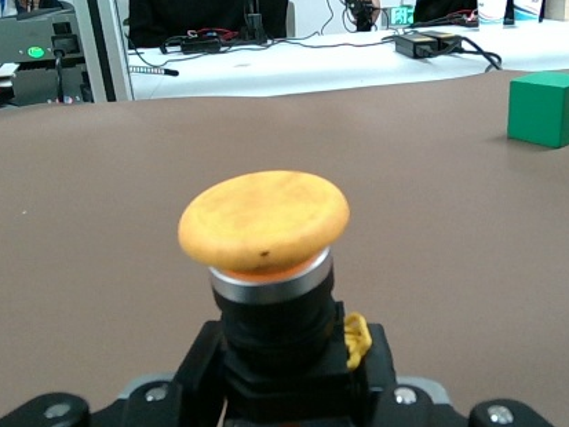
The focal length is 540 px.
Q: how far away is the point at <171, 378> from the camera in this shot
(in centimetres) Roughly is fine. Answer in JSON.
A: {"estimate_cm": 13}
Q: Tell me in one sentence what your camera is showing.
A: A rounded yellow piece sits above a black mount with a silver ring, in front of a plain brown surface with a green block at the right, and cables and electronics lie on a white table in the background.
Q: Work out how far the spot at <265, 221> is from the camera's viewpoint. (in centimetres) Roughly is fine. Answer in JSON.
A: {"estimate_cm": 11}
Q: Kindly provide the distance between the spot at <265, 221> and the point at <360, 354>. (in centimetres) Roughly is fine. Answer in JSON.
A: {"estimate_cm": 5}
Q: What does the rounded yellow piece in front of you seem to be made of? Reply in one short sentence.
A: It seems to be made of wood with a yellow finish.
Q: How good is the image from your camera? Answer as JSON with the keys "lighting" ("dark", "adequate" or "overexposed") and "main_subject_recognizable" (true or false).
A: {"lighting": "adequate", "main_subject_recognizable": true}
